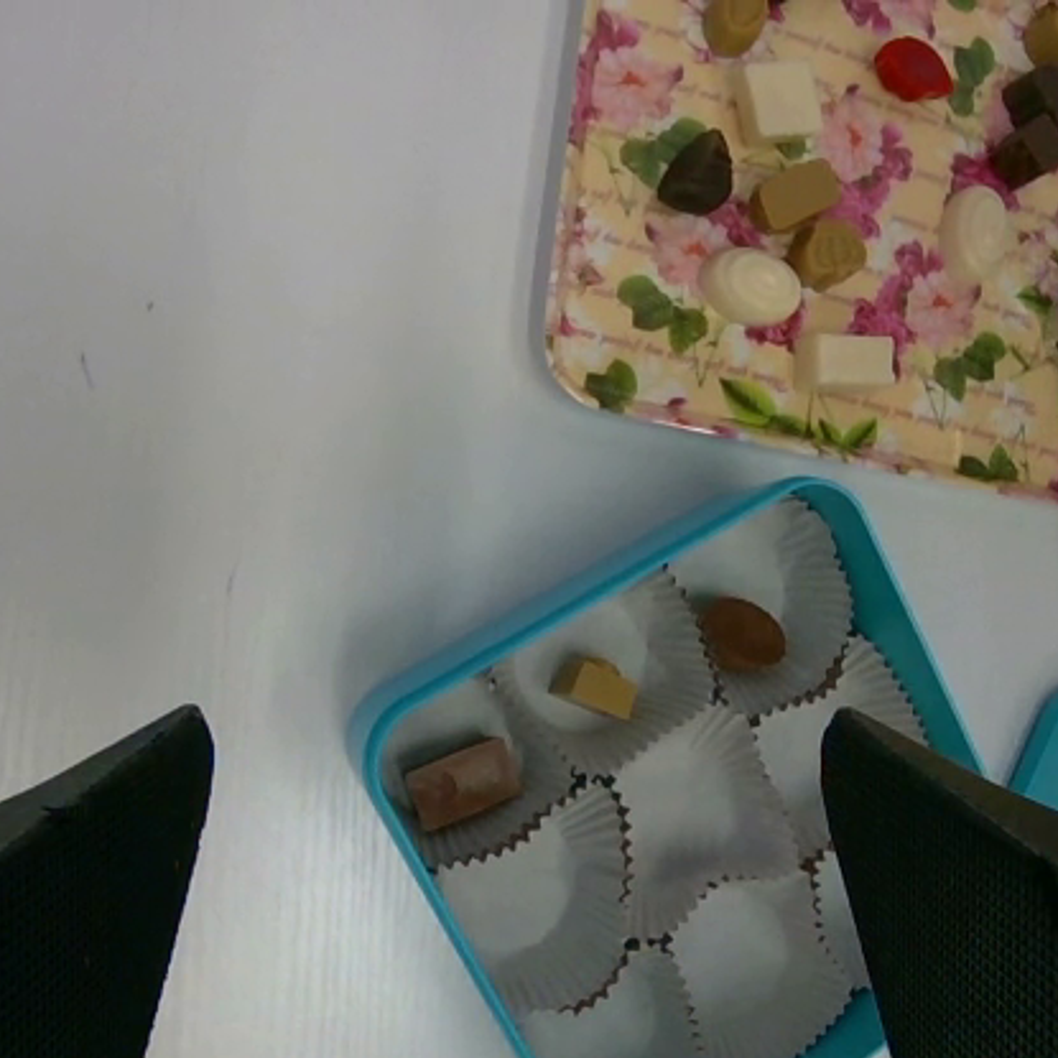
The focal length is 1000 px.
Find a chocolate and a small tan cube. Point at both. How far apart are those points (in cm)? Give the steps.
Chocolate: at (794, 195), depth ≈ 36.0 cm
Small tan cube: at (602, 684), depth ≈ 34.1 cm
Offset across the image ≈ 18.9 cm
Depth offset = 36.0 − 34.1 = 1.9 cm
Distance = √(offset across the image² + depth offset²) = √(18.9² + 1.9²) = 19.0 cm
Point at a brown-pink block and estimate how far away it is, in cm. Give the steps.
Position in the image: (462, 778)
Edges: (413, 806), (519, 761)
Size in pixels = √((519 − 413)² + (806 − 761)²) = 115 px
Real size ≈ 3.8 cm
Distance from the camera = focal length × real size ÷ size in pixels = 1000 × 3.8 ÷ 115 = 33.0 cm
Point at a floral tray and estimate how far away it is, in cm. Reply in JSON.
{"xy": [898, 307], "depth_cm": 39.2}
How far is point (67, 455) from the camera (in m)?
0.314
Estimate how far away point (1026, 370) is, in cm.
41.0
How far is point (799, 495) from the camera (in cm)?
35.2
